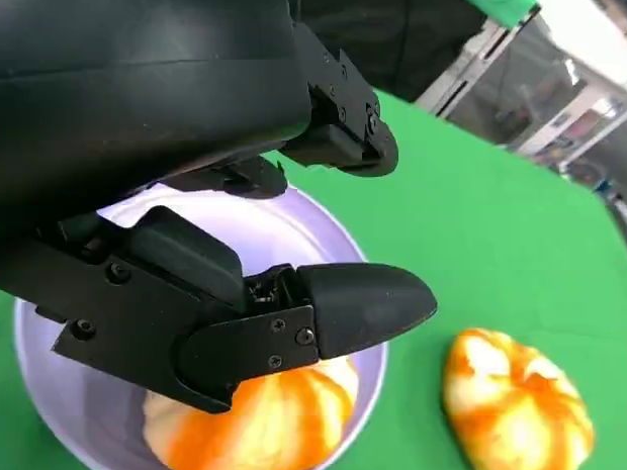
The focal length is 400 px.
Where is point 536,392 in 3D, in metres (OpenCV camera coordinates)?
(0.145, 0.103, 0.253)

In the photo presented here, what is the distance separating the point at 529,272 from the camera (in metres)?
0.395

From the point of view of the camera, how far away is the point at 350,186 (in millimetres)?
355

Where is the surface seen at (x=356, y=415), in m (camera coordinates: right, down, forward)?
(0.023, 0.098, 0.212)

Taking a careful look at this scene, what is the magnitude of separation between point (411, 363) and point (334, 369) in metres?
0.094

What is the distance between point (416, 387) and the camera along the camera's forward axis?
26.5 centimetres

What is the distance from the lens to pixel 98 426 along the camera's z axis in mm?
176

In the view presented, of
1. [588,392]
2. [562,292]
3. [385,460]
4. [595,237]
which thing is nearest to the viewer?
[385,460]

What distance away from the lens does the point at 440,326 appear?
0.999 ft

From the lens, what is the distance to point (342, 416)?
0.613 ft

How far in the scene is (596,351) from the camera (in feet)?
1.210

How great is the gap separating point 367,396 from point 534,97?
7.817ft

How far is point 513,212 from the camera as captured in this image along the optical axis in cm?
44.8

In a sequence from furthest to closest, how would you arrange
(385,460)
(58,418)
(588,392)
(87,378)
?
(588,392) > (385,460) > (87,378) > (58,418)

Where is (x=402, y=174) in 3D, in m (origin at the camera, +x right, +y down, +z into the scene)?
(0.089, -0.061, 0.399)

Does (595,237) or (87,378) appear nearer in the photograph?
(87,378)

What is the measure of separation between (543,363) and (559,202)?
12.14 inches

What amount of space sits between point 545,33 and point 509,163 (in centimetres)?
56.2

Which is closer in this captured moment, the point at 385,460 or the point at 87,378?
the point at 87,378

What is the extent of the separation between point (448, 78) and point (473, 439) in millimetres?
876

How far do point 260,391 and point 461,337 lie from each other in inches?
6.33

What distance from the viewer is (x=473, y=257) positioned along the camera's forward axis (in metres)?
0.371

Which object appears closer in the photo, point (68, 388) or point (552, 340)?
point (68, 388)
